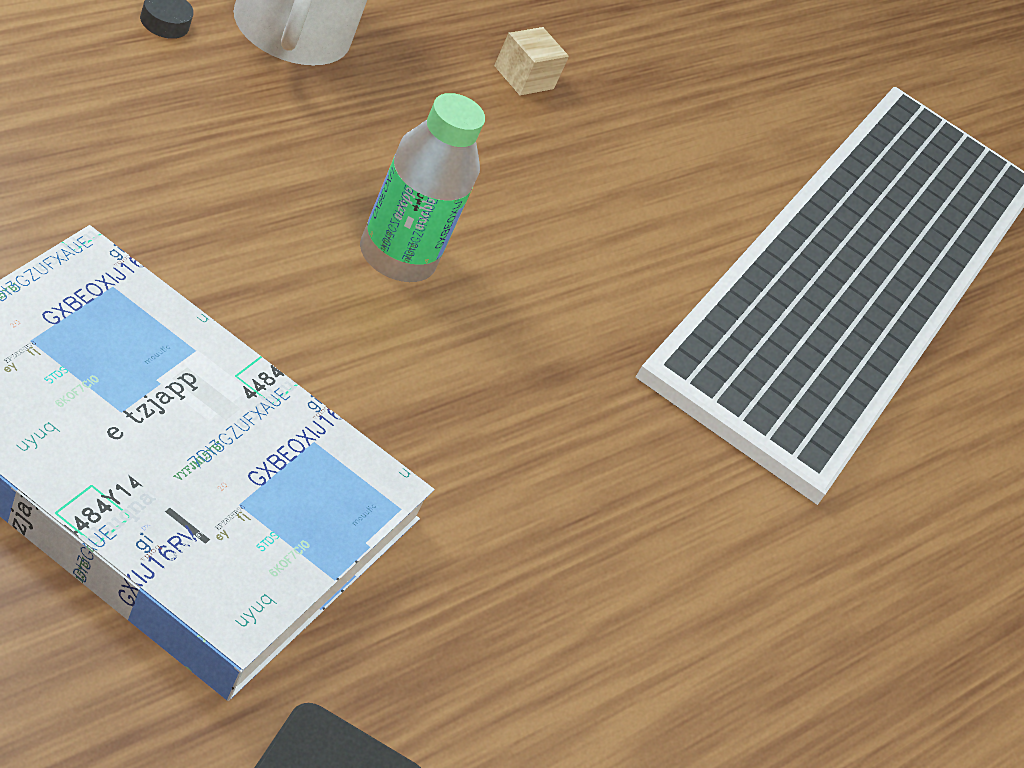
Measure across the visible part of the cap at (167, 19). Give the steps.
True size ≈ 3.1 cm
Opposite edges: (140, 19), (191, 19)
Size in pixels = 191 − 140 = 51 px
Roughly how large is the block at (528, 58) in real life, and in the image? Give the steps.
True size ≈ 4.8 cm
Opposite edges: (508, 35), (554, 87)
Size in pixels = √((554 − 508)² + (87 − 35)²) = 69 px
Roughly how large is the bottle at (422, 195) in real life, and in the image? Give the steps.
True size ≈ 11.8 cm
Opposite edges: (388, 276), (465, 97)
Size in pixels = √((465 − 388)² + (276 − 97)²) = 195 px
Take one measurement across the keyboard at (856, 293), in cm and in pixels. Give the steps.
True size ≈ 12.9 cm
Opposite edges: (765, 229), (928, 343)
Size in pixels = √((928 − 765)² + (343 − 229)²) = 199 px
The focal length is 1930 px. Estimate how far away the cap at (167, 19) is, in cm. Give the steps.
Distance = focal length × true size / size in pixels = 1930 × 3.1 / 51 = 117.3 cm
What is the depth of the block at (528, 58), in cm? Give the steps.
Distance = focal length × true size / size in pixels = 1930 × 4.8 / 69 = 134.3 cm
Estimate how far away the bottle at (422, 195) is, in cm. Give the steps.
Distance = focal length × true size / size in pixels = 1930 × 11.8 / 195 = 116.8 cm
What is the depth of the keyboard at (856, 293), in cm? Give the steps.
Distance = focal length × true size / size in pixels = 1930 × 12.9 / 199 = 125.1 cm
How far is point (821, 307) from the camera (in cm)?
122.8
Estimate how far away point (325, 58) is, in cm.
124.2
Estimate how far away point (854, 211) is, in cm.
131.4
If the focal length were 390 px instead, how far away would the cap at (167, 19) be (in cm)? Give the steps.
Distance = focal length × true size / size in pixels = 390 × 3.1 / 51 = 23.7 cm
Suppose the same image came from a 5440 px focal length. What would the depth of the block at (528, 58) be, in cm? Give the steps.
Distance = focal length × true size / size in pixels = 5440 × 4.8 / 69 = 378.4 cm
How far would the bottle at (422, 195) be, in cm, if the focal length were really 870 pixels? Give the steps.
Distance = focal length × true size / size in pixels = 870 × 11.8 / 195 = 52.6 cm
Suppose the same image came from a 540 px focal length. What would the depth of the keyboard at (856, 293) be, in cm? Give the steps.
Distance = focal length × true size / size in pixels = 540 × 12.9 / 199 = 35.0 cm
